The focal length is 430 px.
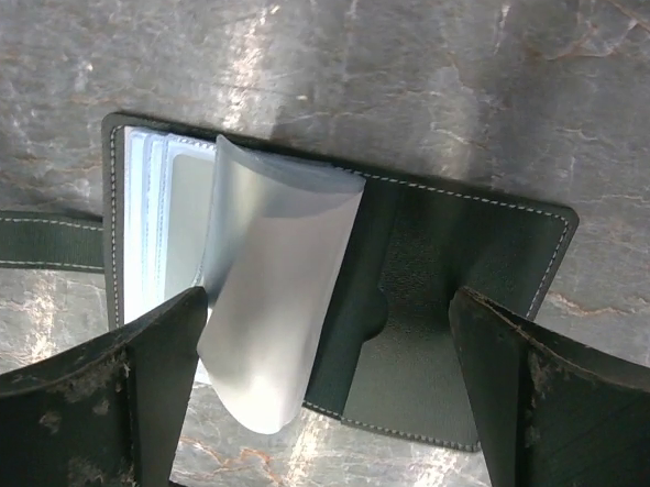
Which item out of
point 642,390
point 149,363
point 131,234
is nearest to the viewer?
point 642,390

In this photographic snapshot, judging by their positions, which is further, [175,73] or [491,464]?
[175,73]

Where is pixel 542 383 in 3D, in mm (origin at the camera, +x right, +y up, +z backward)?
(44, -28, -85)

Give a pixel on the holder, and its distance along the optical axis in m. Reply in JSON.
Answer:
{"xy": [328, 300], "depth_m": 0.147}

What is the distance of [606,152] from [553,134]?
17 millimetres

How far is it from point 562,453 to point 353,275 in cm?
8.7

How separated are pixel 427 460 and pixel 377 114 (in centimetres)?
15.0

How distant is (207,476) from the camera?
21.1 cm

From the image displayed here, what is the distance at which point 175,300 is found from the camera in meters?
0.13

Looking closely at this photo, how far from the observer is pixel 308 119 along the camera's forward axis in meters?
0.14

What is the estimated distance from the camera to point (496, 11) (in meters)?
0.12

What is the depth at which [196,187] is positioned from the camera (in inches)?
5.86

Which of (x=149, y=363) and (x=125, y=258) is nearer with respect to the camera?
(x=149, y=363)

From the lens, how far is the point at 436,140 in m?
0.14

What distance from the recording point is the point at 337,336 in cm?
16.4

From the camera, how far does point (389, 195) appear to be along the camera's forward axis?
0.465 feet

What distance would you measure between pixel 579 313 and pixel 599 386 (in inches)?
3.83

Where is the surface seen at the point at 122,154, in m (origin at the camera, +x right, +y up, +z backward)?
(-0.068, 0.030, -0.146)
